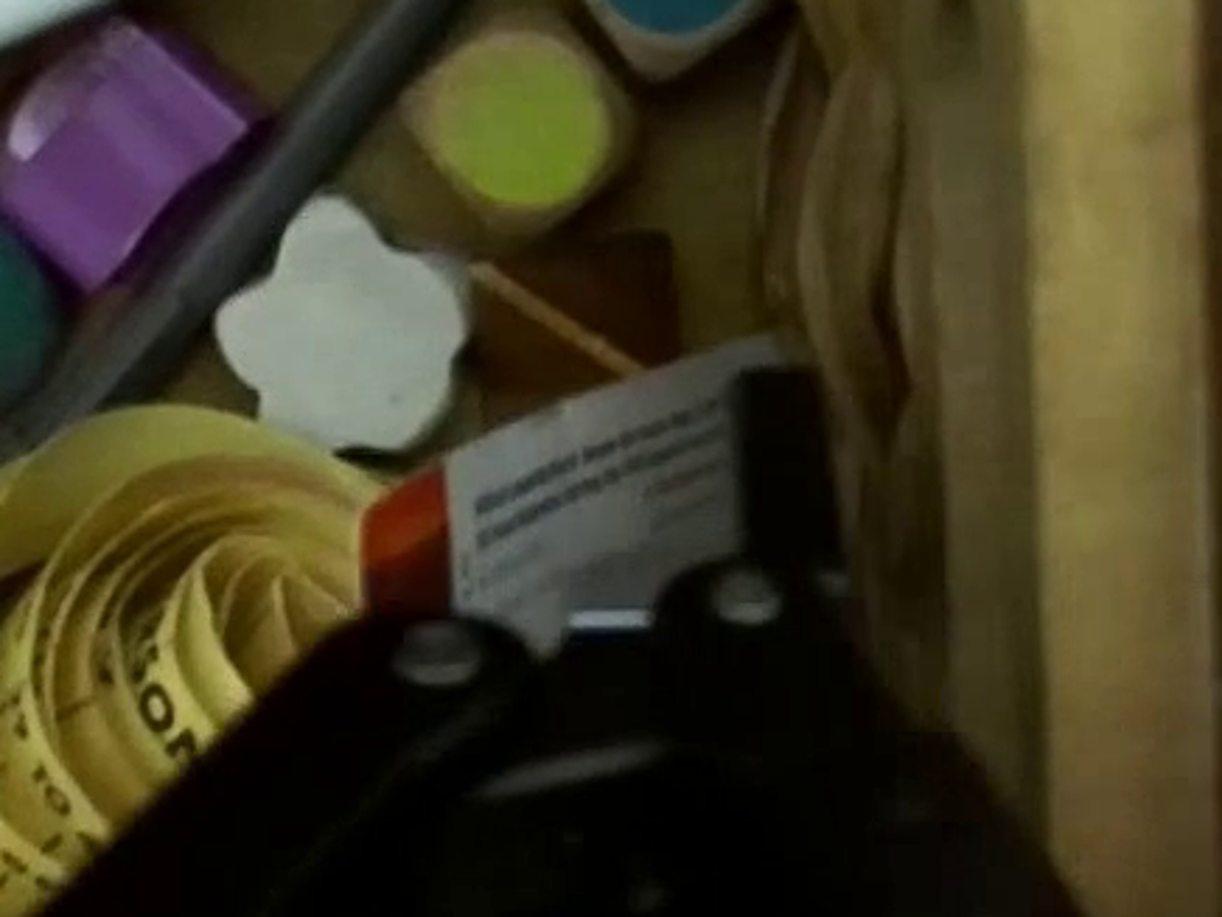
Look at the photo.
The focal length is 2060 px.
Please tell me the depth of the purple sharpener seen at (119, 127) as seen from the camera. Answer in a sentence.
The range from the camera to the purple sharpener seen at (119, 127) is 0.215 m.
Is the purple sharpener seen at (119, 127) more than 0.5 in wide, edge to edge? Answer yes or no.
yes
